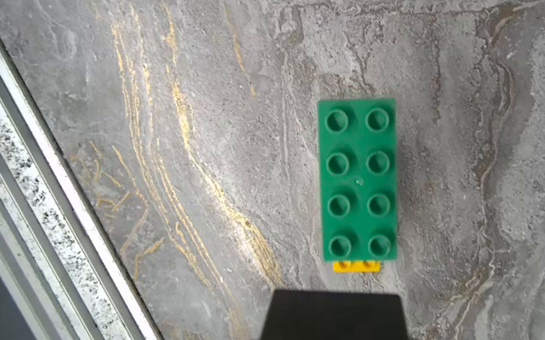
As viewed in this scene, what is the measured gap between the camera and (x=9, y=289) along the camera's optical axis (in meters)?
0.35

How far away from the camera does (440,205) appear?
286mm

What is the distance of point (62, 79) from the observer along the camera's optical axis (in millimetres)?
319

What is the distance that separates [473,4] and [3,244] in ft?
1.28

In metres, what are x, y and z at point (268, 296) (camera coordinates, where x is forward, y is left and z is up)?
(0.323, 0.001, -0.091)

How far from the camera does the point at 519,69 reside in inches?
10.13

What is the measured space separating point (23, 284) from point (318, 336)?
334 mm

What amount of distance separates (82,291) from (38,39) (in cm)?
18.2

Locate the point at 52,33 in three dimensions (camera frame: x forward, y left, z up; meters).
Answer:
(0.314, 0.157, 0.094)

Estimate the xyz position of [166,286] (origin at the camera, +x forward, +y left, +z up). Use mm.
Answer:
(336, 79, -84)

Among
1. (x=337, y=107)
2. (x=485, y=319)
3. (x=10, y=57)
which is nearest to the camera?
(x=337, y=107)

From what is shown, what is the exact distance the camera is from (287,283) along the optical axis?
318mm

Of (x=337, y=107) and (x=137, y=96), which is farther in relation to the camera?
(x=137, y=96)

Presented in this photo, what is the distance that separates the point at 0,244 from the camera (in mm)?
349

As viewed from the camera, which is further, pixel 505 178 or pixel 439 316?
pixel 439 316

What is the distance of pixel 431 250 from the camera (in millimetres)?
293

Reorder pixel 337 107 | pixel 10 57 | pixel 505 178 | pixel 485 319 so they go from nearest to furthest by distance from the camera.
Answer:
1. pixel 337 107
2. pixel 505 178
3. pixel 485 319
4. pixel 10 57

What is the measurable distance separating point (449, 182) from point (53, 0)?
315 mm

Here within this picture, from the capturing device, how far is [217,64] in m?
0.30

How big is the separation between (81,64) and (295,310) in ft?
0.92

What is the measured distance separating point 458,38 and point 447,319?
7.93 inches

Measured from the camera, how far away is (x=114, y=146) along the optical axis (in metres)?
0.32
